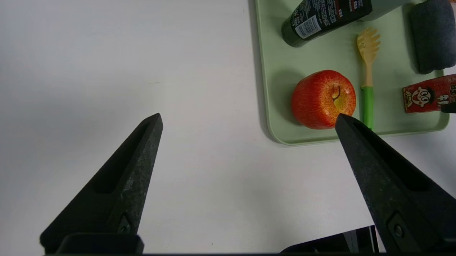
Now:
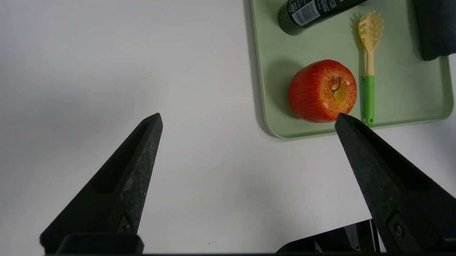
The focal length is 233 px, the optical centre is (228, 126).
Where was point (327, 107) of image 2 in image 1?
[328, 114]
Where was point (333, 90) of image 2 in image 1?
[333, 98]
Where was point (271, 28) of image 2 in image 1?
[275, 40]
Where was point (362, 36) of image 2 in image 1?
[361, 49]
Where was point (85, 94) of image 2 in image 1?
[100, 96]
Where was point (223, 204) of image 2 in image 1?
[227, 206]
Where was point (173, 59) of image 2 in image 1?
[183, 66]
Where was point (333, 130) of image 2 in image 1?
[334, 136]
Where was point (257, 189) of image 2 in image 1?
[260, 192]
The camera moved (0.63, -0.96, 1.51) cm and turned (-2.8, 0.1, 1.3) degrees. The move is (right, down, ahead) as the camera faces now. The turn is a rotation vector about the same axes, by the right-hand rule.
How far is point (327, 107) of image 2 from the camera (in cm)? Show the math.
Same point in image 1: (328, 114)
Lens distortion: small
With the camera's turn undone = (328, 114) rotated by (2.8, -0.1, -1.3) degrees = (327, 100)
Disparity in y = 100 - 107 = -7 px, too small to triangulate
Depth ≈ 27.0 cm
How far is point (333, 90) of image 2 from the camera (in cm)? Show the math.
Same point in image 1: (333, 98)
Lens distortion: small
With the camera's turn undone = (333, 98) rotated by (2.8, -0.1, -1.3) degrees = (332, 84)
Disparity in y = 84 - 90 = -6 px, too small to triangulate
Depth ≈ 27.0 cm
